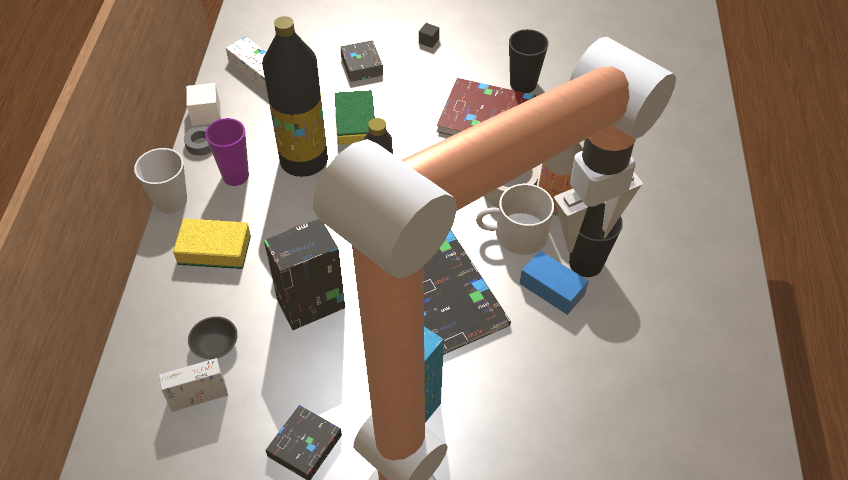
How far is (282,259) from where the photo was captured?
1299 mm

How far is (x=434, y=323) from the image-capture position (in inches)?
55.44

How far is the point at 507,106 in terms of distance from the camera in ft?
5.57

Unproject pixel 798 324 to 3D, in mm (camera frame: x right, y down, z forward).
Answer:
(977, 221, 2342)

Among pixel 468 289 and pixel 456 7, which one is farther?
pixel 456 7

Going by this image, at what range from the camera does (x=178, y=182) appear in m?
1.50

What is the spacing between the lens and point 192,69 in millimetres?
2164

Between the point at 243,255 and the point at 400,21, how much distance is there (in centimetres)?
66.8

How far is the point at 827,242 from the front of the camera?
8.221ft

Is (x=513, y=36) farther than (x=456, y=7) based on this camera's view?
No

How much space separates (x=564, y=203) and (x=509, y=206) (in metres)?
0.42

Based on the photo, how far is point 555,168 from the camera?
1470 mm

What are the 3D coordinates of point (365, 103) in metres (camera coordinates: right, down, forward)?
(-0.110, -0.256, 1.681)

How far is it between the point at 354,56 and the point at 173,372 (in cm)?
76.0

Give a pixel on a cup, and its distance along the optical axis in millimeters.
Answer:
(593, 250), 1408 millimeters

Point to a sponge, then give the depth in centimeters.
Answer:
(353,115), 166.2 centimeters

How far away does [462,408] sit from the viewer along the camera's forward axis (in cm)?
133.5

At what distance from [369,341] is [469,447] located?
504 mm

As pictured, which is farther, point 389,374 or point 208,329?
point 208,329
